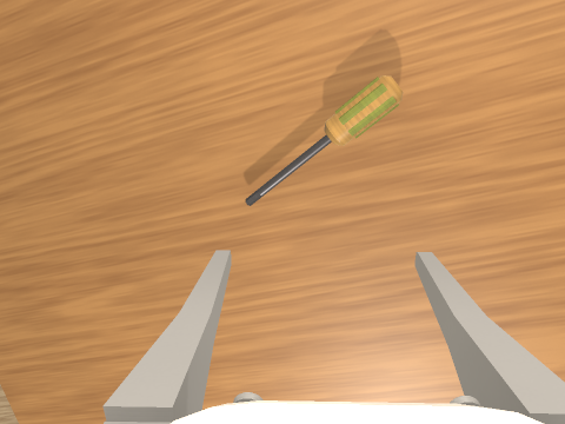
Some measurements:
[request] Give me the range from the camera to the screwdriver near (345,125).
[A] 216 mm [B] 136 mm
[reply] A
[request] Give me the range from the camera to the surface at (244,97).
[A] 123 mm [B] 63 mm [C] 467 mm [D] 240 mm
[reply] D
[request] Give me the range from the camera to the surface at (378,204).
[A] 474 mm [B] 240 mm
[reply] B
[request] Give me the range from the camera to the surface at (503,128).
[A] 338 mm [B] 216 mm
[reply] B
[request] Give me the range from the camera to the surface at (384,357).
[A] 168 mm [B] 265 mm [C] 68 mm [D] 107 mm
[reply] B
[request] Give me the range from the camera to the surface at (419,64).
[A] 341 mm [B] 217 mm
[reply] B
